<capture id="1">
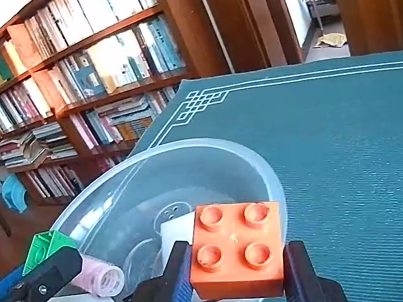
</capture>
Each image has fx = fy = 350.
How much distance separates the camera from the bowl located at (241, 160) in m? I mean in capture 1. 0.262 m
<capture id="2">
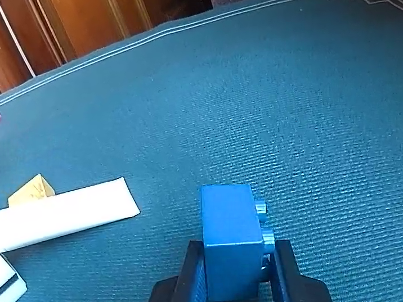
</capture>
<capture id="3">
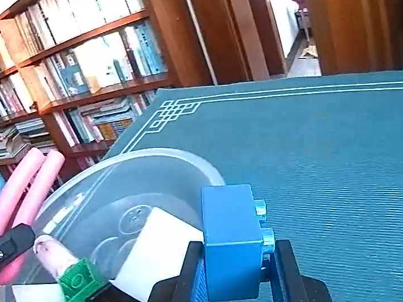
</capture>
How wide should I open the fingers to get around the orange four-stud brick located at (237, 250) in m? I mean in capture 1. 0.030 m
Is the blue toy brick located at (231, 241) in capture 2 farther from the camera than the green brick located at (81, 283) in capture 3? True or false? false
